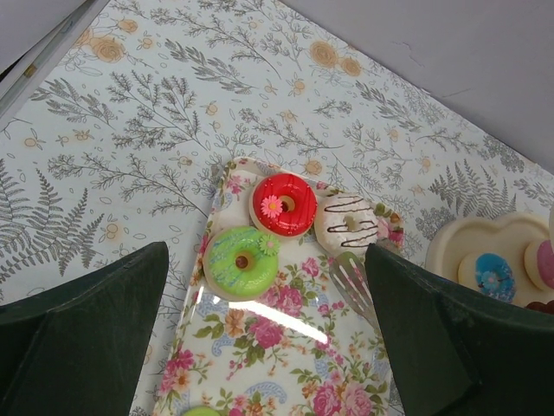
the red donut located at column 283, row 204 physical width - 2.6 inches
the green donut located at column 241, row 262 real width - 2.6 inches
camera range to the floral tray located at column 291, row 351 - 12.6 inches
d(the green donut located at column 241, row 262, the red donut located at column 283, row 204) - 2.8 inches
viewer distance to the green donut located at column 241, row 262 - 11.9 inches
